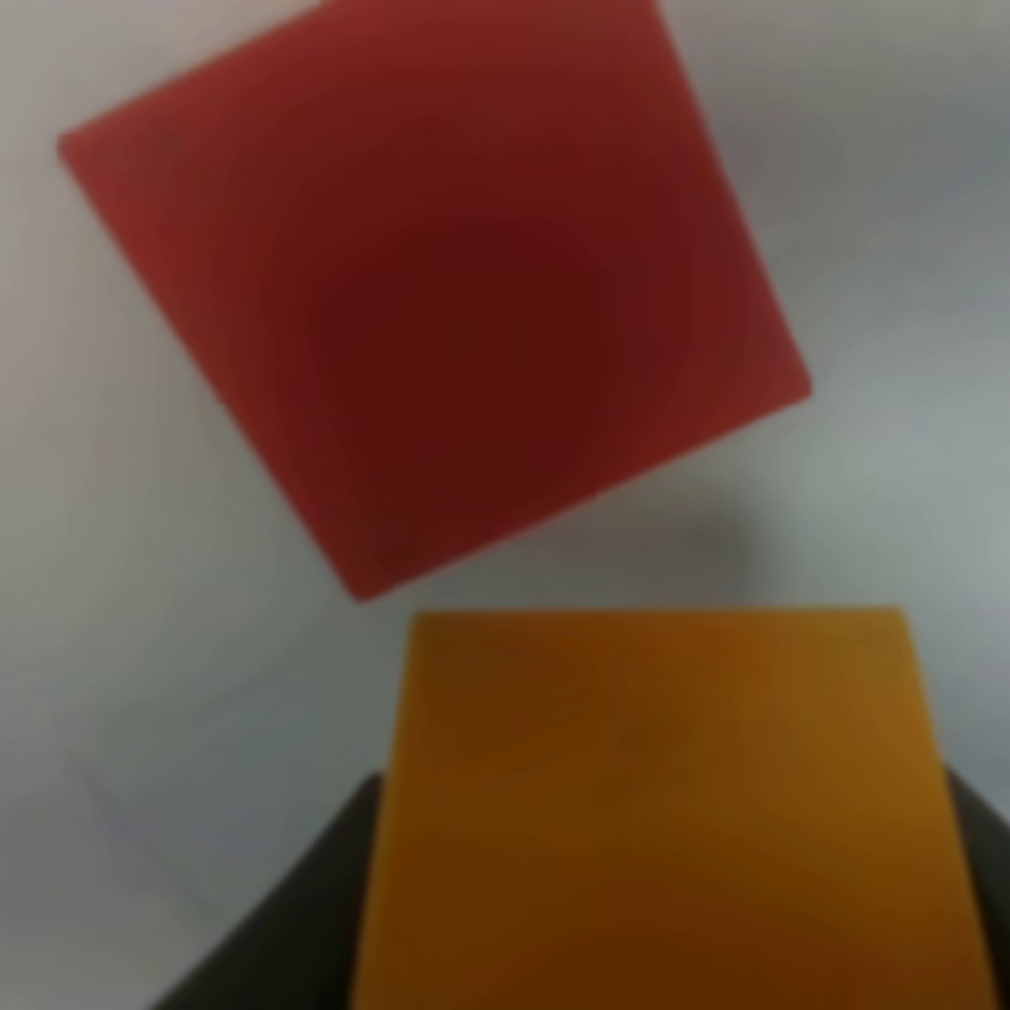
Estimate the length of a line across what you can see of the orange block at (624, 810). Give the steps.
True span ≈ 4.3 cm
Endpoints: (384, 810), (950, 810)
Span in the image = 950 − 384 = 566 px
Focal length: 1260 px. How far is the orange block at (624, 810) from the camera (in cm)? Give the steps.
Distance from the camera = focal length × true span / span in the image = 1260 × 4.3 / 566 = 9.6 cm
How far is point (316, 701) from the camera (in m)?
0.15
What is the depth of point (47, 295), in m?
0.12
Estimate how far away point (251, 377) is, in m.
0.10
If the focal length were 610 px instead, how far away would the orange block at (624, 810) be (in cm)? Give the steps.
Distance from the camera = focal length × true span / span in the image = 610 × 4.3 / 566 = 4.6 cm
